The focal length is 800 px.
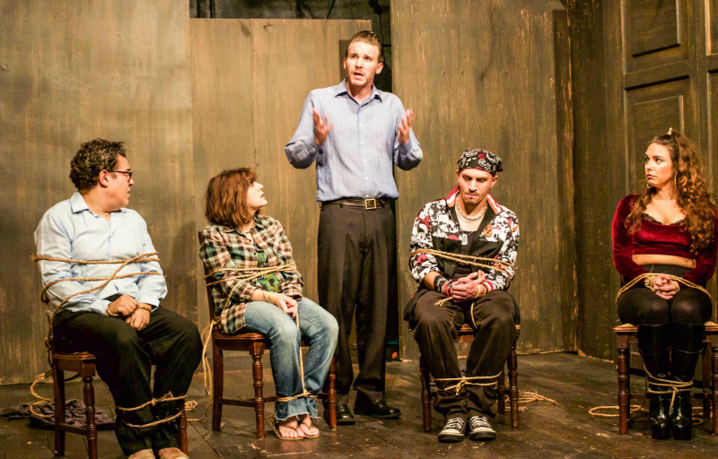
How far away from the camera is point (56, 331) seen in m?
3.32

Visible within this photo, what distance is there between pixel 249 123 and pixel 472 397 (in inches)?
108

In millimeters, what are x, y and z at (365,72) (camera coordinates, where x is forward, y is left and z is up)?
(3957, -33, 776)

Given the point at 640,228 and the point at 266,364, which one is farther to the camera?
the point at 266,364

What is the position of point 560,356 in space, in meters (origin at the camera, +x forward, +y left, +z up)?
(5.57, -1.40, -0.88)

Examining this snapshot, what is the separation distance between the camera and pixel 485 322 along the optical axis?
140 inches

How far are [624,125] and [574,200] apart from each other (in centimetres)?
81

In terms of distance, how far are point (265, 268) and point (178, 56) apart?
1.92 meters

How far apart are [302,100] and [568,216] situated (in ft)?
6.71

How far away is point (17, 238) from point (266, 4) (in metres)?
2.39

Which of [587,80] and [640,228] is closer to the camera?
[640,228]

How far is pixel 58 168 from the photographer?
4840 mm

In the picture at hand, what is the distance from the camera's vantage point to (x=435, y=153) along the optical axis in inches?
215

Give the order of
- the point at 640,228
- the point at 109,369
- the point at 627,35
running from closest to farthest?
1. the point at 109,369
2. the point at 640,228
3. the point at 627,35

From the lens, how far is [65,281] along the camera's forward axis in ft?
10.7

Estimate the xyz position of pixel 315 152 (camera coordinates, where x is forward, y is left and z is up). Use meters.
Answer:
(3.96, 0.21, 0.38)

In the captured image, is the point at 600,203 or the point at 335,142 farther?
the point at 600,203

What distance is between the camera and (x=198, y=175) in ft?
17.7

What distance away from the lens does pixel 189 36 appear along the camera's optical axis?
5348 millimetres

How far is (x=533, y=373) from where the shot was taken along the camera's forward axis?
196 inches

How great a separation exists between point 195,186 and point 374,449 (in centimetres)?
266

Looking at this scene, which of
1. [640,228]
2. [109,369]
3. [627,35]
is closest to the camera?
[109,369]

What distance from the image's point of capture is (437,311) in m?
3.59
